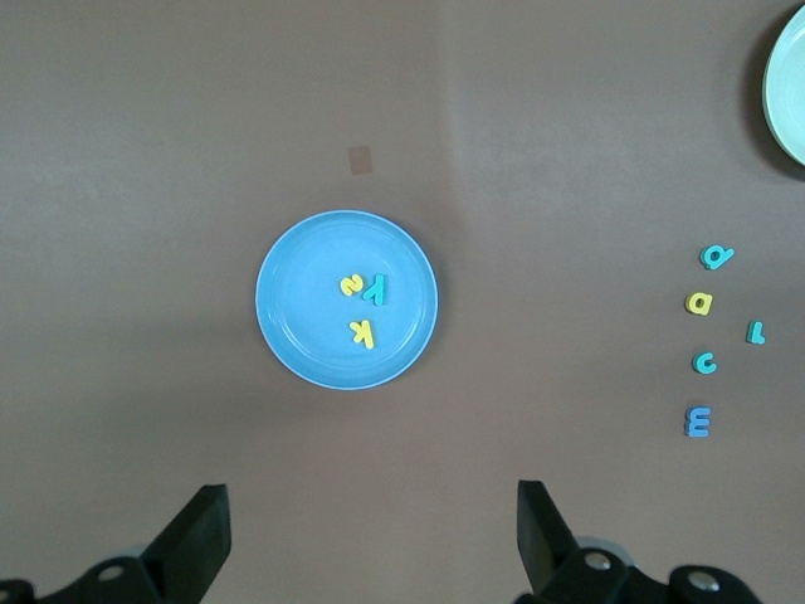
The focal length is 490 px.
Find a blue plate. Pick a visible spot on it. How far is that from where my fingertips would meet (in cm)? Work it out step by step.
Where the fingertips would meet: at (375, 491), depth ≈ 16.4 cm
Blue plate: at (311, 324), depth ≈ 55.3 cm
Forward = object depth − fingertip depth = 55.3 − 16.4 = 38.9 cm
Right of the fingertips ≈ -9.7 cm
Down from the fingertips ≈ -4.4 cm
Total distance = √(forward² + right² + down²) = √(38.9² + (-9.7)² + (-4.4)²) = 40.3 cm
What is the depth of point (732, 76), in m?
0.525
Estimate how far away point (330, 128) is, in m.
0.527
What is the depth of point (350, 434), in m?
0.579
